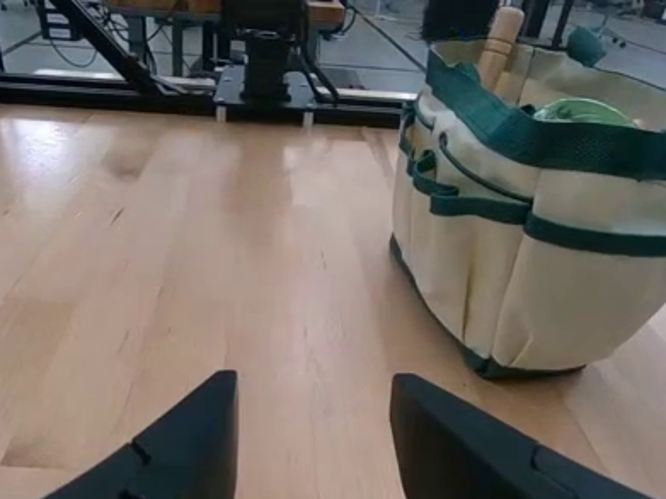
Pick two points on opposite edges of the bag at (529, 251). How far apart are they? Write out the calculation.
Physical size ~ 18.7 cm
Opposite edges: (486, 377), (593, 70)
Size in the image = sqrt((593 - 486)**2 + (377 - 70)**2) = 325 px
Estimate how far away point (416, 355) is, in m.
0.329
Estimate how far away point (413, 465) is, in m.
0.093
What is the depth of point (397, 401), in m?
0.102
